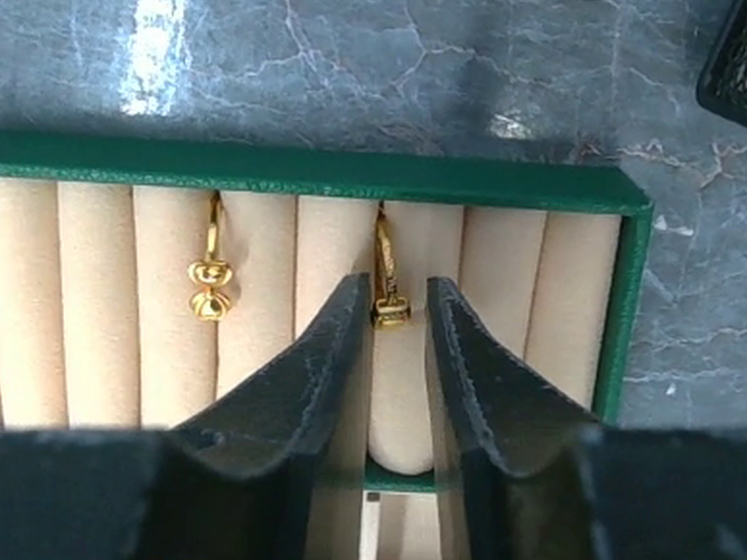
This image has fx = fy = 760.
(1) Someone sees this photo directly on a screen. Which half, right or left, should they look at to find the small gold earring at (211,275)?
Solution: left
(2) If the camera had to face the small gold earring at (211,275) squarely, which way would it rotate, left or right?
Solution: left
